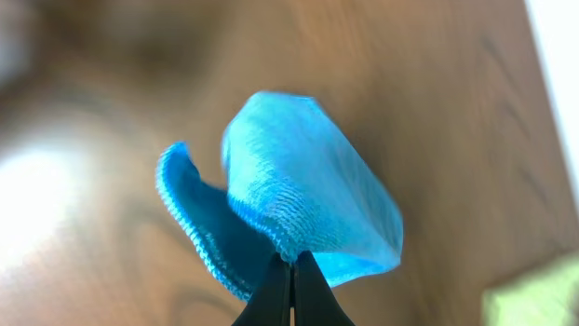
(1) The spot at 516,88 or the spot at 59,241, farther from camera?
(A) the spot at 59,241 (B) the spot at 516,88
Solution: (B) the spot at 516,88
(2) Which is farther from the spot the photo was taken from, the spot at 67,138 or the spot at 432,196?
(A) the spot at 432,196 (B) the spot at 67,138
Solution: (A) the spot at 432,196
(3) Tell me the distance between the spot at 59,241 and the spot at 432,196.
(A) 79.8 centimeters (B) 40.3 centimeters (C) 158.0 centimeters
Solution: (B) 40.3 centimeters
(4) Would you say the spot at 435,124 sits under 20 centimeters away from the camera?
(A) Yes (B) No
Solution: (B) No
(5) Where along the depth axis is the spot at 482,161, counting from the camera?
(A) 41.2 centimeters (B) 22.4 centimeters
Solution: (A) 41.2 centimeters
(6) Compute the depth of the spot at 396,311 in camera coordinates.
(A) 19.9 centimeters (B) 37.9 centimeters
Solution: (B) 37.9 centimeters
